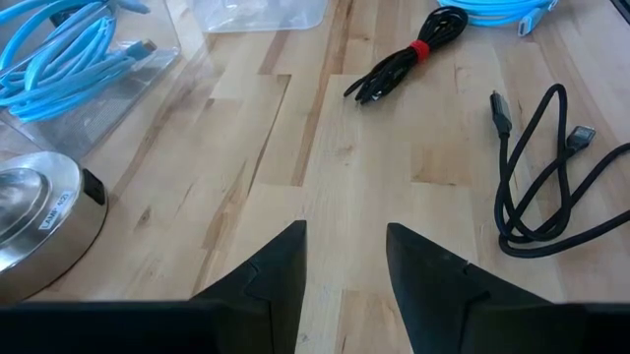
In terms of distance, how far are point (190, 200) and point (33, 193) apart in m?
0.112

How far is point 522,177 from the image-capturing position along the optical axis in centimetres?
25.0

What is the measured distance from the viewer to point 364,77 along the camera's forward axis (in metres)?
0.328

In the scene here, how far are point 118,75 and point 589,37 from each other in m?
0.521

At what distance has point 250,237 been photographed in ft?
0.800

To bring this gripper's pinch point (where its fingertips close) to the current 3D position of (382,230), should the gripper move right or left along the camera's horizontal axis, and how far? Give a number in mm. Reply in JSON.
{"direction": "right", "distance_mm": 38}

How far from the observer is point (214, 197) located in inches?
10.70

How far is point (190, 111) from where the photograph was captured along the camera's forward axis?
351mm

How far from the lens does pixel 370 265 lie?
221 millimetres

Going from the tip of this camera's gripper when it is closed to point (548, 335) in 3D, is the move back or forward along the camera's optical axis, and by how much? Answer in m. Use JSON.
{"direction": "back", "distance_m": 0.069}

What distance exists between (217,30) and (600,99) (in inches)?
18.31

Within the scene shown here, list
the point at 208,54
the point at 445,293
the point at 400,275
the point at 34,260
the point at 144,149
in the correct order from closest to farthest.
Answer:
the point at 445,293 → the point at 400,275 → the point at 34,260 → the point at 144,149 → the point at 208,54

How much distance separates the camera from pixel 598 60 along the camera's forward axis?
12.80 inches

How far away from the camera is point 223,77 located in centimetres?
38.7

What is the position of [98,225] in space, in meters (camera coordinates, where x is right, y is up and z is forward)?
(-0.181, -0.037, 0.261)

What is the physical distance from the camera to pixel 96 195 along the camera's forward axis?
0.268 meters

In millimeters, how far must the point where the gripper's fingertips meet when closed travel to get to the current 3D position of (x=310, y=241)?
130

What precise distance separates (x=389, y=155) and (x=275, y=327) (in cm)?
23.4

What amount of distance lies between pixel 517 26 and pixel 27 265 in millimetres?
530

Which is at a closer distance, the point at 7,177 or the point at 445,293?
the point at 445,293

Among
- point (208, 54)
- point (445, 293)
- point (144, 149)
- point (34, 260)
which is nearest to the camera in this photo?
point (445, 293)

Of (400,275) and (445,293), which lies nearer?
(445,293)

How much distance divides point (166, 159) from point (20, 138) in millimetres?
190

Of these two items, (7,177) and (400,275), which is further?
(7,177)

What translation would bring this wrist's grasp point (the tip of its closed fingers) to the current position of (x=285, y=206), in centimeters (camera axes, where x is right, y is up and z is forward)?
(-3.6, -0.2, 14.9)

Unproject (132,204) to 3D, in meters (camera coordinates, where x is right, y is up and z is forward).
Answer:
(-0.162, -0.020, 0.276)

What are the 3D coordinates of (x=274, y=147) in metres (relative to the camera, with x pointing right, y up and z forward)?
(-0.041, 0.031, 0.302)
